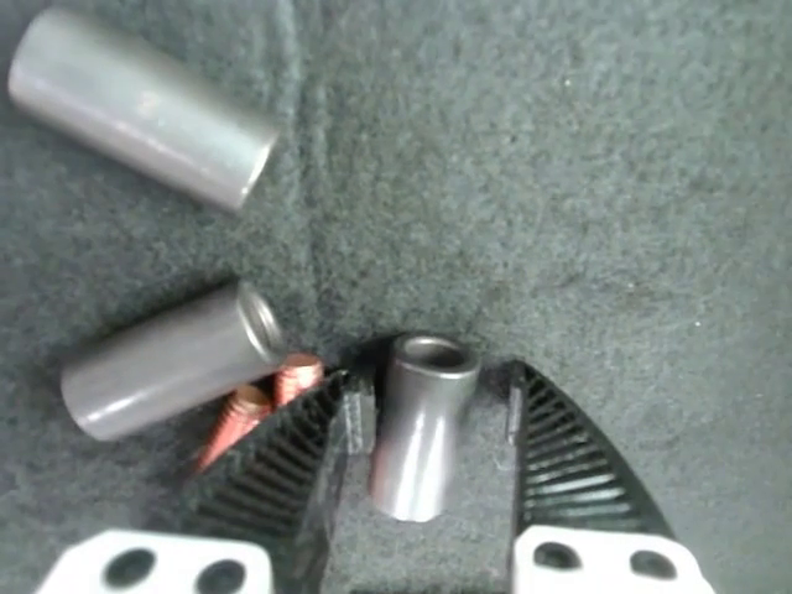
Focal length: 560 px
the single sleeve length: 0.04 m
